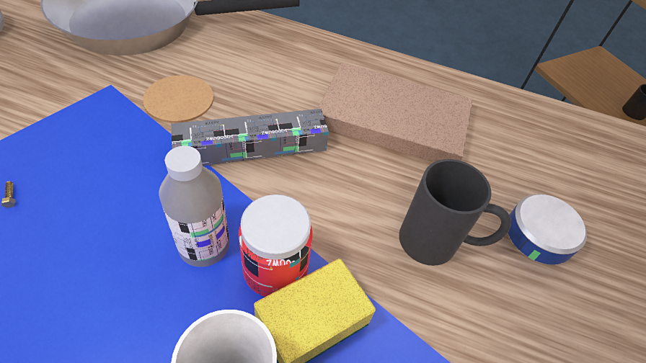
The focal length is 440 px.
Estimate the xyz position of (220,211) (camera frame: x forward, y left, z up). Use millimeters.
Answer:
(433, 101, -29)

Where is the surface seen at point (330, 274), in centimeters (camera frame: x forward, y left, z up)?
(44.8, -0.8, -9.5)

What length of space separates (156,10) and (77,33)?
135 mm

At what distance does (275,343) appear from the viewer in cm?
40.2

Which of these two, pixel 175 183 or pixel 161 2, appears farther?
pixel 161 2

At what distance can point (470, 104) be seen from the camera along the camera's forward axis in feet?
2.153

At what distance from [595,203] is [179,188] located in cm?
53.4

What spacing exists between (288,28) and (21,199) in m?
0.489

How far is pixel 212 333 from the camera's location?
364 mm

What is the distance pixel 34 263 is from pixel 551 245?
1.865 feet

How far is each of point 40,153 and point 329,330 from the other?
43.0cm

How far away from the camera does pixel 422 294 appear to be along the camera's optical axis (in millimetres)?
490

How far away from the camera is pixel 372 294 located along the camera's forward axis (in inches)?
19.08

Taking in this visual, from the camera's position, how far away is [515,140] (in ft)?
2.152

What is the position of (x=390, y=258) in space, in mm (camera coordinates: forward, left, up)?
(515, -79, -90)

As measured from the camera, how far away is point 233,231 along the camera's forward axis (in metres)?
0.515

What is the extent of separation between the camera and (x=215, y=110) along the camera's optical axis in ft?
2.093

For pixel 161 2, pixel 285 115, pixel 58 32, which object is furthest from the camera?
pixel 161 2

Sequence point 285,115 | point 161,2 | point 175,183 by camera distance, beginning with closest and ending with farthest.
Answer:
point 175,183 → point 285,115 → point 161,2

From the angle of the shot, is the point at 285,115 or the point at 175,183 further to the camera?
the point at 285,115

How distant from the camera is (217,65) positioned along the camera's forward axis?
2.298 feet

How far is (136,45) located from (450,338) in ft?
1.960

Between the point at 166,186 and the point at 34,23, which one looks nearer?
the point at 166,186
